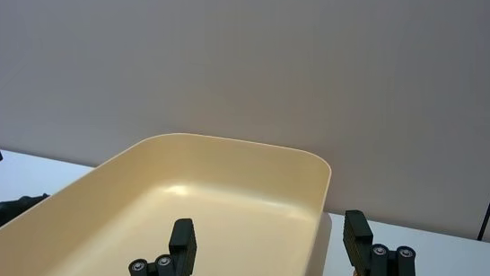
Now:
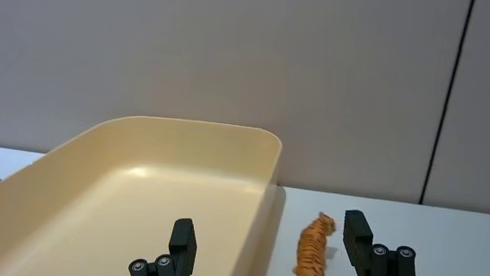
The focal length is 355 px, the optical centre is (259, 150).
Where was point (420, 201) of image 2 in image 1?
[479, 237]
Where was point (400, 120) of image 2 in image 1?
[463, 148]
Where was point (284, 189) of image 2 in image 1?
[329, 215]
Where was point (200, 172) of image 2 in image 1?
[241, 193]
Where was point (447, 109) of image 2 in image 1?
out of view
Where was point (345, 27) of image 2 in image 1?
[406, 48]
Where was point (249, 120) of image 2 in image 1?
[296, 142]
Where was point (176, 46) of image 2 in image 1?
[224, 64]
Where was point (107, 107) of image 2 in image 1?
[149, 123]
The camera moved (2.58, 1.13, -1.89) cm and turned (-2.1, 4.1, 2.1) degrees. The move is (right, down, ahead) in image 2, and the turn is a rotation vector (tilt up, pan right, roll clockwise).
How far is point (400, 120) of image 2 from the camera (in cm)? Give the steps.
Same point in image 1: (463, 148)
Lens distortion: small
Corrected for the turn = (463, 148) rotated by (2.1, -4.1, -2.1) degrees = (430, 129)
Parallax in x = 430 − 400 = 30 px
Pixels from centre = 430 − 259 = 171 px
Depth = (focal length × move right − pixels from centre × move ahead) ÷ parallax = (355 × 2.58 − 171 × (-1.89)) ÷ 30 = (915.9 − (-323.19)) ÷ 30 = 1239.09 ÷ 30 = 41.3 cm
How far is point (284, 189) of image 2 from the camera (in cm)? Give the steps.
Same point in image 1: (329, 215)
Lens distortion: small
Corrected for the turn = (329, 215) rotated by (2.1, -4.1, -2.1) degrees = (305, 199)
Parallax in x = 305 − 284 = 21 px
Pixels from centre = 305 − 259 = 46 px
Depth = (focal length × move right − pixels from centre × move ahead) ÷ parallax = (355 × 2.58 − 46 × (-1.89)) ÷ 21 = (915.9 − (-86.94)) ÷ 21 = 1002.84 ÷ 21 = 47.8 cm
